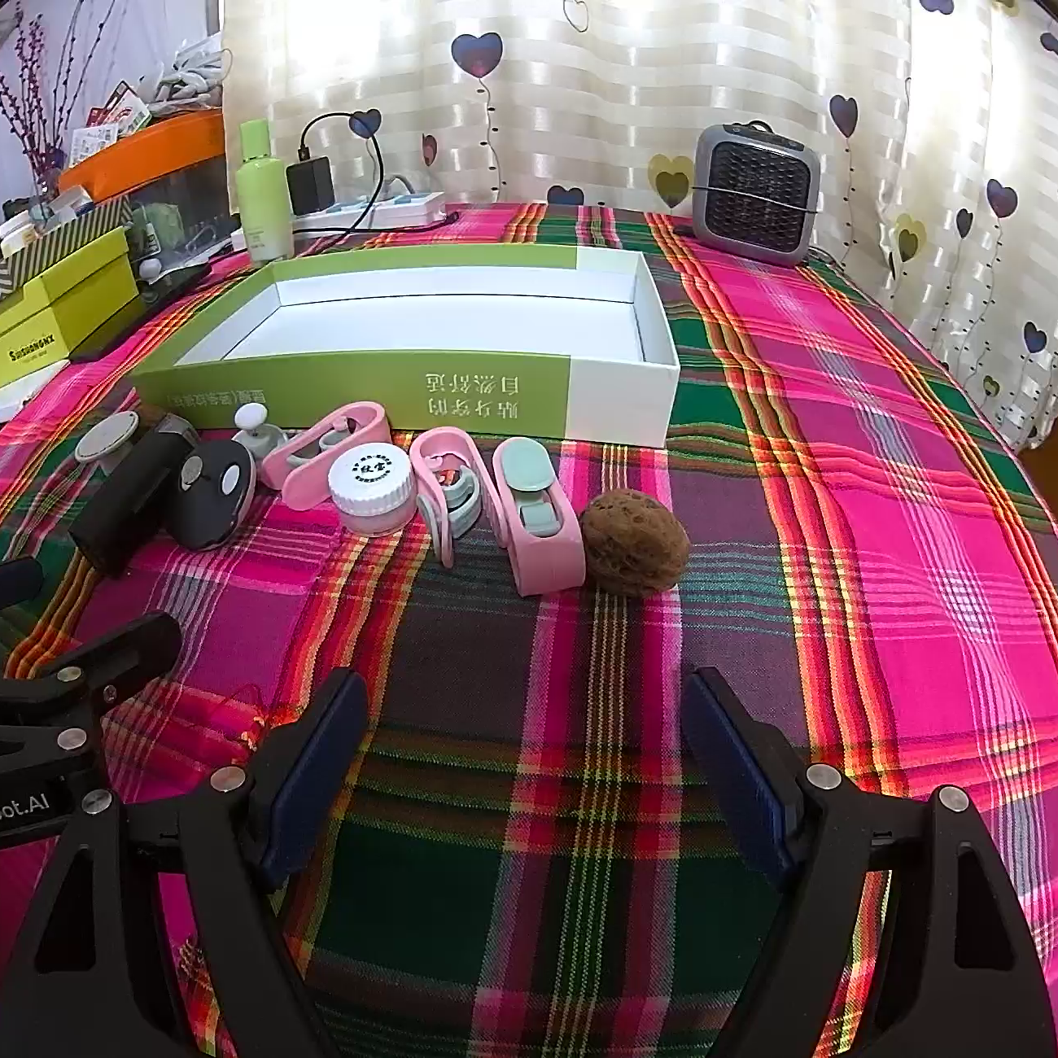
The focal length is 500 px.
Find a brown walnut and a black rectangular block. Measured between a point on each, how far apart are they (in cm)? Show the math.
Brown walnut: at (634, 542), depth ~ 12.6 cm
Black rectangular block: at (129, 501), depth ~ 14.0 cm
Gap across the image ~ 17.0 cm
Depth gap = 14.0 - 12.6 = 1.4 cm
Total distance = sqrt(gap across the image**2 + depth gap**2) = sqrt(17.0**2 + 1.4**2) = 17.1 cm
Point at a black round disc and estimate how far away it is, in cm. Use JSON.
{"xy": [215, 493], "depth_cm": 14.5}
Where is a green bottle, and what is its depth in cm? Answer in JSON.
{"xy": [264, 196], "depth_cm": 32.8}
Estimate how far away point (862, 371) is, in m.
0.241
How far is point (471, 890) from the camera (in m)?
0.088
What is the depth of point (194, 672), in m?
0.121
